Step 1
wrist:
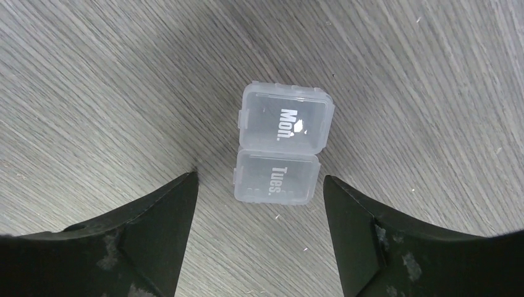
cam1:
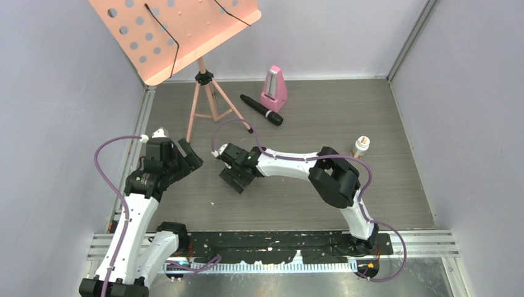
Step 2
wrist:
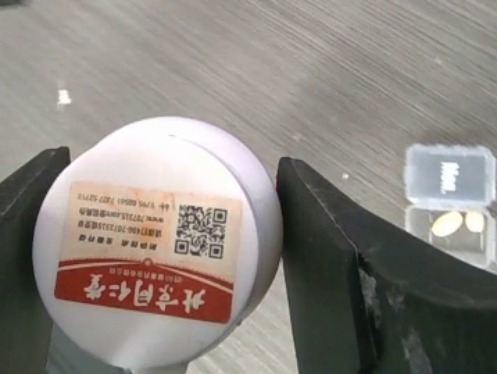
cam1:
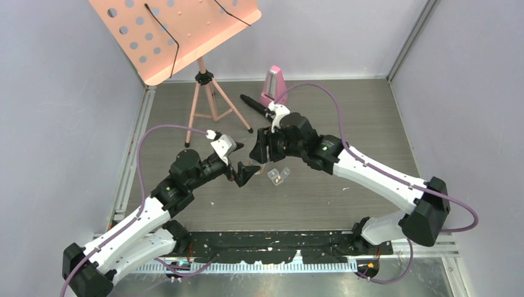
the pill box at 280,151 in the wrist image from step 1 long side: 60 mm.
